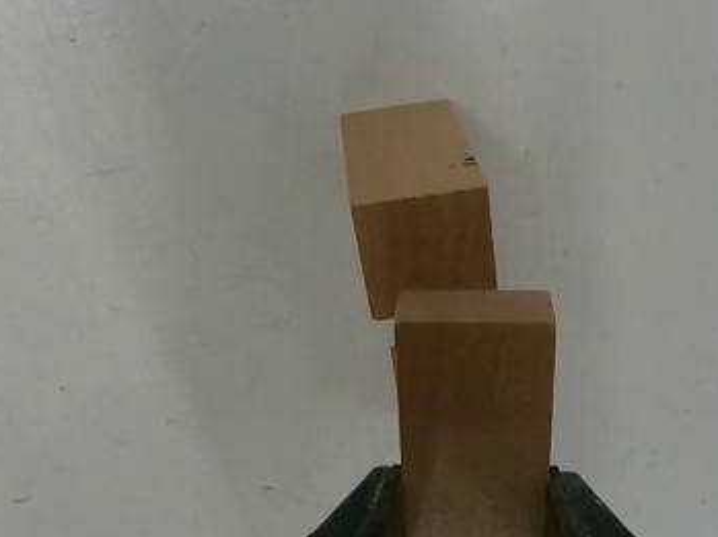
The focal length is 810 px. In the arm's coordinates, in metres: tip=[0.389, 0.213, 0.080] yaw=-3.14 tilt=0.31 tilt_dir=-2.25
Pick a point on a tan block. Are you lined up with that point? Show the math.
Tan block: pixel (476, 379)
Going straight down, the gripper lands at: (474, 486)
Offset right in the image: about -0.001 m
Offset up in the image: about 0.029 m
Image right, in the arm's axes = (cos(yaw), sin(yaw)) = (cos(-3.14), sin(-3.14)) = (-1.000, -0.002)
Image up, in the arm's axes = (-sin(yaw), cos(yaw)) = (0.002, -1.000)
Move = offset right * image right + offset up * image up = -0.001 * (-1.000, -0.002) + 0.029 * (0.002, -1.000) = (0.001, -0.029) m
New position = tip + move = (0.389, 0.213) + (0.001, -0.029) = (0.390, 0.184) m
Distance to move = sqrt(0.001^2 + (-0.029)^2) = 0.029 m
Lined up (within 0.02 m)? 0.029 >= 0.02, so no
